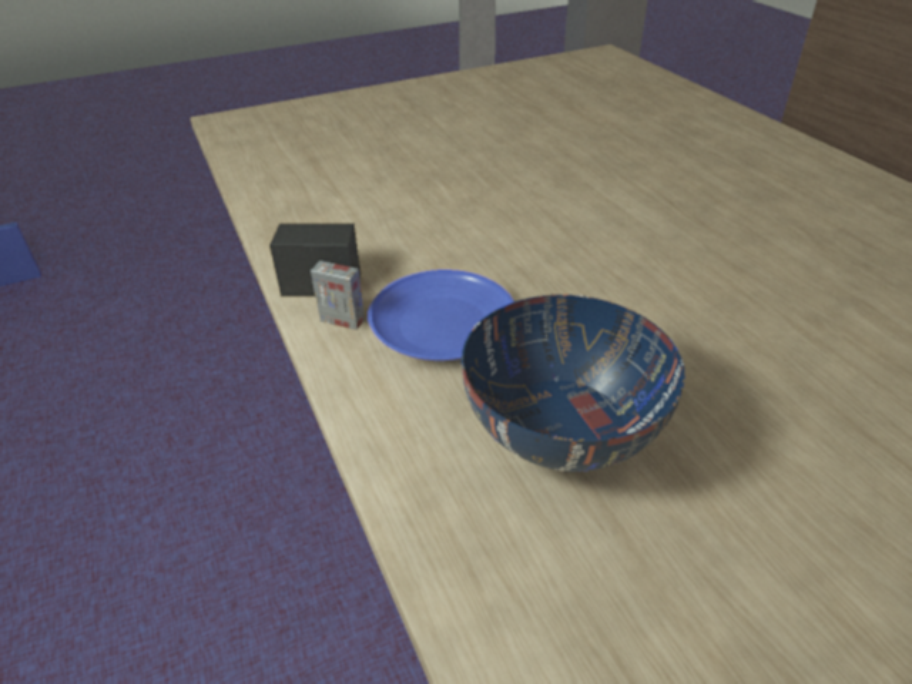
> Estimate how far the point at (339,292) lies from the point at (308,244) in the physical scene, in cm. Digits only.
9
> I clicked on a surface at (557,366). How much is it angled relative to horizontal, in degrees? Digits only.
45
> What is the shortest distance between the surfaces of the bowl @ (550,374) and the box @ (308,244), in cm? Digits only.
26
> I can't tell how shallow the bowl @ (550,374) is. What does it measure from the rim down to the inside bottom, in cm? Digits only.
10
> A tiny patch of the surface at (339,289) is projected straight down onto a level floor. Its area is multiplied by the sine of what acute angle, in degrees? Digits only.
0
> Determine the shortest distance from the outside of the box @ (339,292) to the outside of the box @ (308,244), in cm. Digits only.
3
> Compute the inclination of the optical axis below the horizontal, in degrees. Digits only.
40
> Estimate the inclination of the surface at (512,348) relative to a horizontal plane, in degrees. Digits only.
61
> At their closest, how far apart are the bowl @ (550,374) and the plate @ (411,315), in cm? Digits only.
4
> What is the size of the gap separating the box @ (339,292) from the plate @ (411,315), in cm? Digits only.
1
